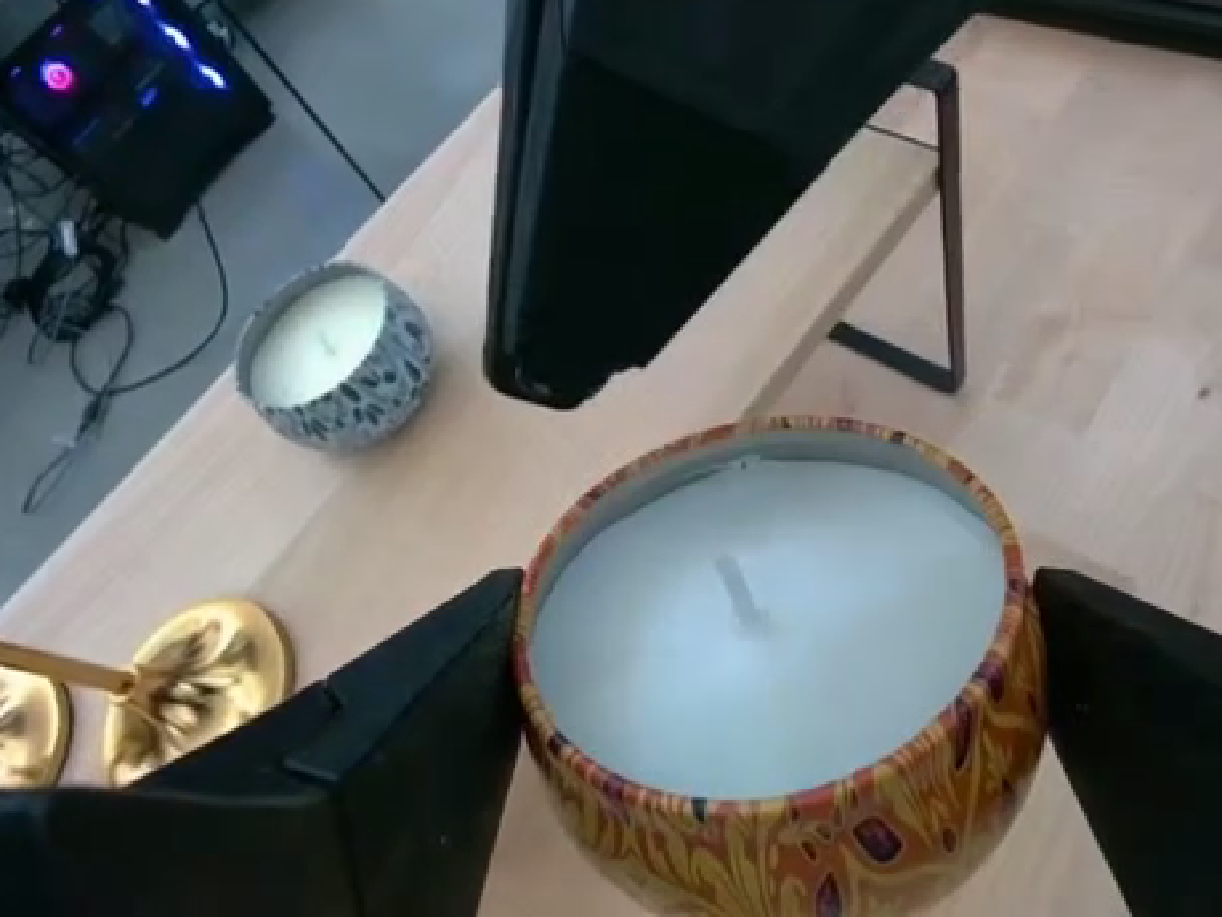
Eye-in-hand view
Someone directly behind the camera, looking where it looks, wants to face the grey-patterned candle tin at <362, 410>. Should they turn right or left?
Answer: Left.
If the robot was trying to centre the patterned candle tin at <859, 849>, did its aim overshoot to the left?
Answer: Yes.
